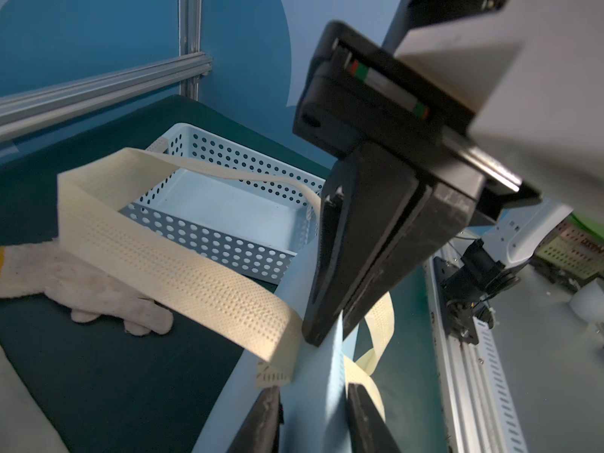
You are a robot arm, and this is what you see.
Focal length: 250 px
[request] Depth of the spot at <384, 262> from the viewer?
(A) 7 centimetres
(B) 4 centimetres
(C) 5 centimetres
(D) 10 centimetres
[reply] D
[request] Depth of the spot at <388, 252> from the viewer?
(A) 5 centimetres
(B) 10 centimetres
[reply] B
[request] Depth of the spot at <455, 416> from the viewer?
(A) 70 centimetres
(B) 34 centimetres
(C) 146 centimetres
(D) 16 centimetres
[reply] B
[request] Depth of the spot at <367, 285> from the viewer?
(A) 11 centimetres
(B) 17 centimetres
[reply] A
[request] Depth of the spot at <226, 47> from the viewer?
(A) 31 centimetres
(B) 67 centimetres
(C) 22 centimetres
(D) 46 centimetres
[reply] B
